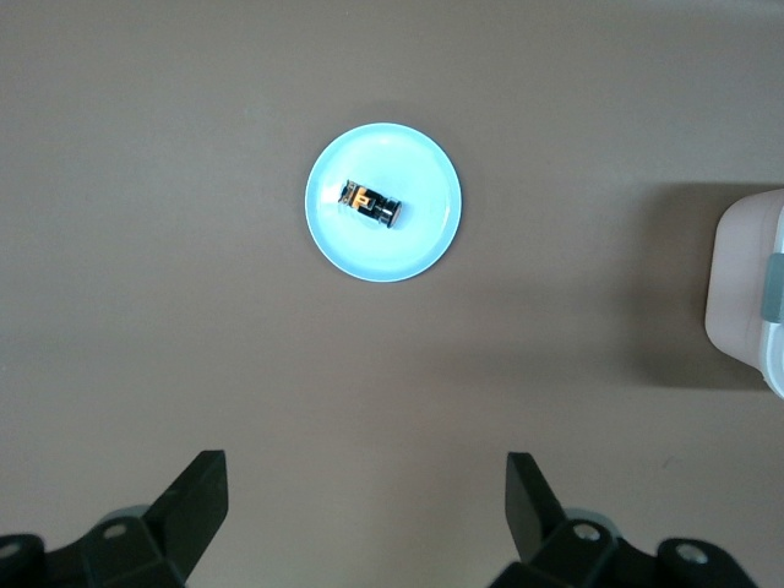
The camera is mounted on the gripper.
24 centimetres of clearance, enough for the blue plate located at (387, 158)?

Yes.

